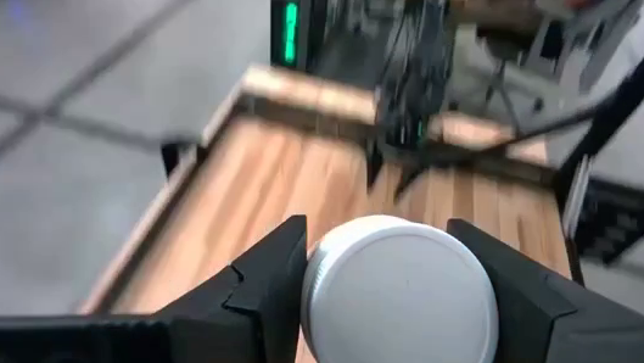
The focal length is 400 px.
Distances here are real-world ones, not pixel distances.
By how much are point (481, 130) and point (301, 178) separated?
0.470 meters

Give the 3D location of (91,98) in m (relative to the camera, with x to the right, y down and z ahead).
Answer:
(-1.229, -0.448, 2.169)

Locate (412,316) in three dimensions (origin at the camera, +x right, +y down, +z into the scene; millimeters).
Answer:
(17, 25, 74)

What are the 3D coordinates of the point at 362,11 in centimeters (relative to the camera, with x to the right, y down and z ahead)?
(28.7, -120.4, 274.6)

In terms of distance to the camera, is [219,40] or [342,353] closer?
[342,353]

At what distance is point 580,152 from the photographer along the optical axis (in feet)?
2.457

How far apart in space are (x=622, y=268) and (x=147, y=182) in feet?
7.240

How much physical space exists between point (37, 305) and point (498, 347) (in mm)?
1742

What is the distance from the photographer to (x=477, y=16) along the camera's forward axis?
68.98 inches

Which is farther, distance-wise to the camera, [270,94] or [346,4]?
[346,4]

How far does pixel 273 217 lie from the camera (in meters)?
0.734

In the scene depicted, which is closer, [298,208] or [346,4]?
[298,208]

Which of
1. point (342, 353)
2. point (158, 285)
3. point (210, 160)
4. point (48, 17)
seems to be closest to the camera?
point (342, 353)

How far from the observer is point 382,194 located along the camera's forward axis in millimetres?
794

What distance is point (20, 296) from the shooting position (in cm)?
144.6

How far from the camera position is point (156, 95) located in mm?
2241

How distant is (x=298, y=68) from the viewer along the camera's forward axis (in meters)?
2.316

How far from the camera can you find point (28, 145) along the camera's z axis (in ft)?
6.241

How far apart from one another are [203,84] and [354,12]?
3.866 feet

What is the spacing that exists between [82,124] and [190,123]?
0.514 meters

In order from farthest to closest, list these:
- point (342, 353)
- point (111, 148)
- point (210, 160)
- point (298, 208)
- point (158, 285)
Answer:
point (111, 148), point (210, 160), point (298, 208), point (158, 285), point (342, 353)

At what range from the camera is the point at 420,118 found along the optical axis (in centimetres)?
65.7

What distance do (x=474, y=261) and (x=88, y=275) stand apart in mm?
1725
